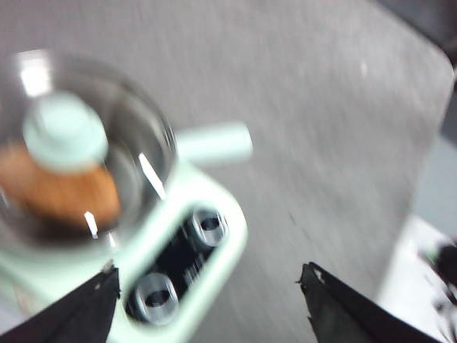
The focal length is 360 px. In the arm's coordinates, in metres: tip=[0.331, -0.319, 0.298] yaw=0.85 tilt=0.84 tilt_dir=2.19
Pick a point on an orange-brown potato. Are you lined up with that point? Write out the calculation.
Orange-brown potato: pixel (57, 193)
Where the gripper would land if it went straight down: (153, 330)
Error right in the picture ≈ -0.080 m
Error up in the picture ≈ 0.079 m
Picture right, in the arm's axes = (cos(yaw), sin(yaw)) = (cos(0.85), sin(0.85)) = (0.660, 0.751)
Picture up, in the arm's axes = (-sin(yaw), cos(yaw)) = (-0.751, 0.660)
Move = error right · picture right + error up · picture up = -0.080 · (0.660, 0.751) + 0.079 · (-0.751, 0.660) = (-0.112, -0.008) m
Target = tip + move = (0.331, -0.319) + (-0.112, -0.008) = (0.219, -0.327) m
Length of the move = √((-0.112)² + (-0.008)²) = 0.112 m
Lined up (within 0.02 m)? 0.112 ≥ 0.02, so no
